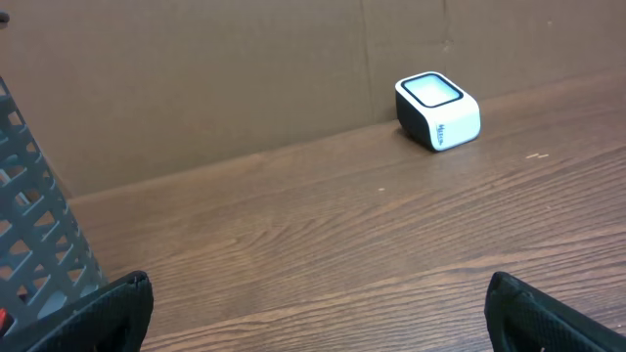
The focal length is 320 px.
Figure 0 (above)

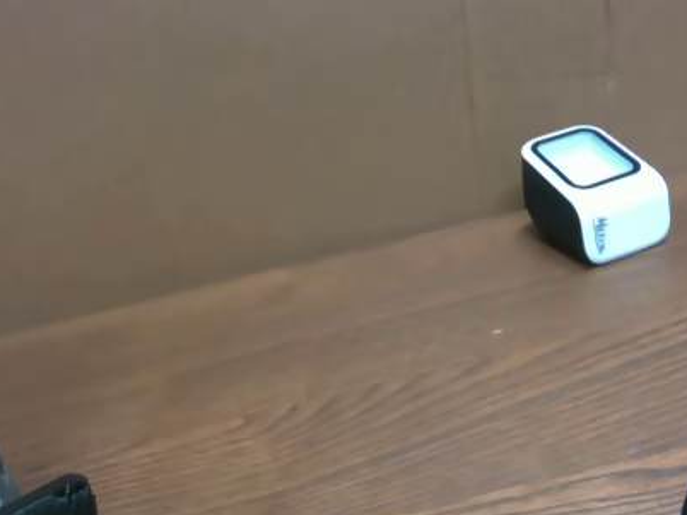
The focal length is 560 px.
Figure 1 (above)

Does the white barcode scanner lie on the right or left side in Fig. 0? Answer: Right
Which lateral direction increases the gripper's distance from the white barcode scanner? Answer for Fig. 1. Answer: Left
